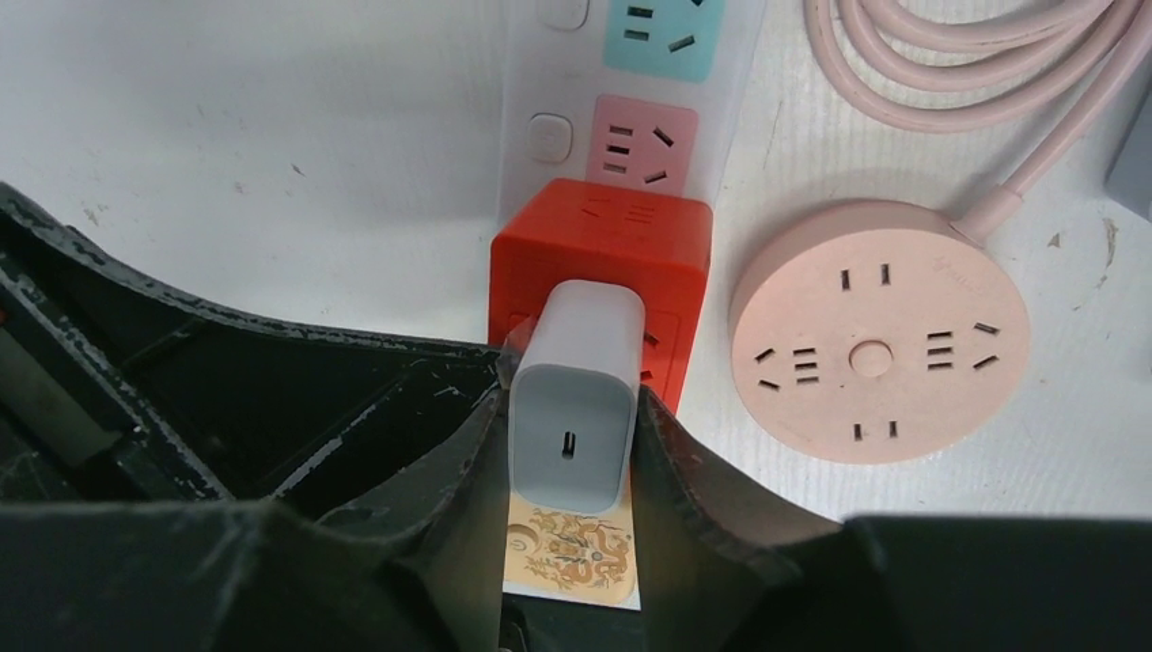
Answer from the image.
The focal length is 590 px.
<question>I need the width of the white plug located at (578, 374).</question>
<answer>27 millimeters</answer>
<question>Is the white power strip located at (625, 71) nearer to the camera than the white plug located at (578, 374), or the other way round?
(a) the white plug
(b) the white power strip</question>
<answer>a</answer>
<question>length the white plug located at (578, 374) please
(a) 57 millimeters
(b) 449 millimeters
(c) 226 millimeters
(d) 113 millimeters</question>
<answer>a</answer>
